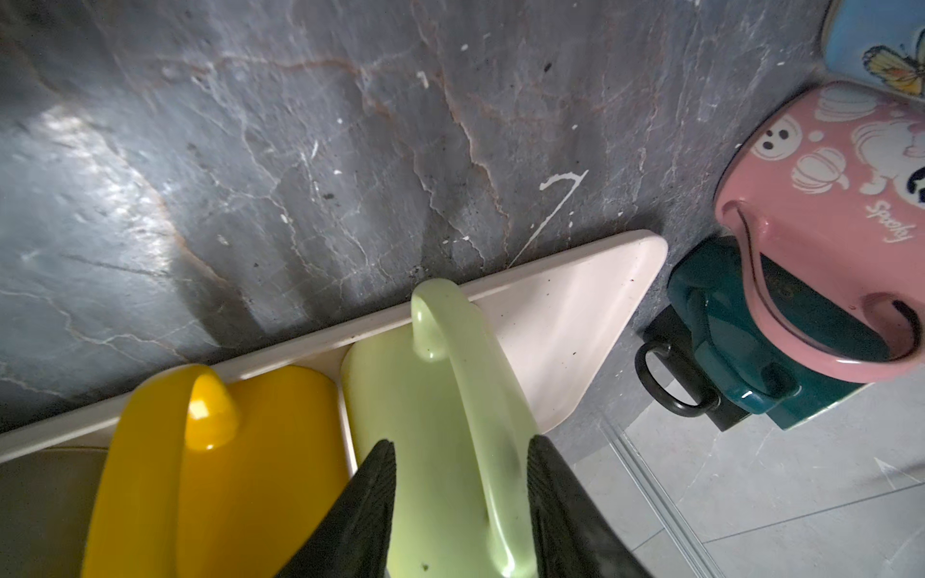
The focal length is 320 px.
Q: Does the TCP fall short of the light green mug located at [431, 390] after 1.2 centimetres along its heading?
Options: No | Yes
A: Yes
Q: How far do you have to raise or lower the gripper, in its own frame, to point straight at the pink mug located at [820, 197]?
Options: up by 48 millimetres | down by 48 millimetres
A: up by 48 millimetres
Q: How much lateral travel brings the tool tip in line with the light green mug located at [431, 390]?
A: left by 10 millimetres
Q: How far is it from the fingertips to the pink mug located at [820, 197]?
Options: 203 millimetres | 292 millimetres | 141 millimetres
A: 203 millimetres
